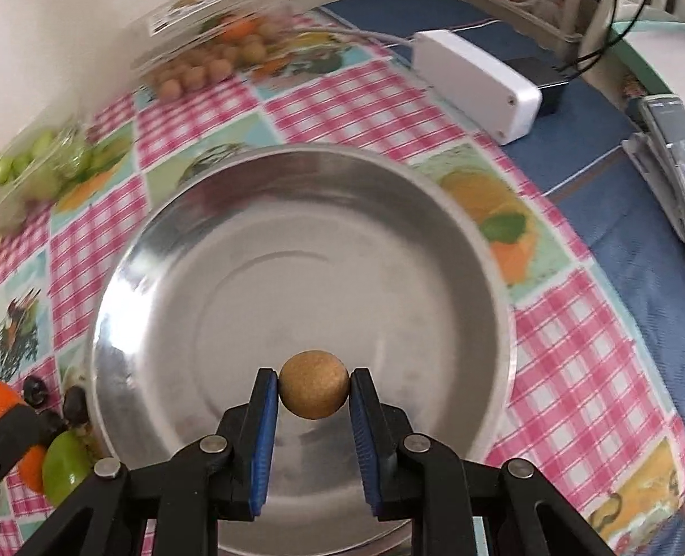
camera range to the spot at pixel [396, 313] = 185 mm.
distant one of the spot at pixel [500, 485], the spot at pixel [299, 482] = The spot at pixel [299, 482].
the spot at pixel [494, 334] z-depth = 145 mm.
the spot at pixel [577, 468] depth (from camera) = 135 mm.
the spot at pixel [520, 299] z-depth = 179 mm.
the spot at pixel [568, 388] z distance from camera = 154 mm.
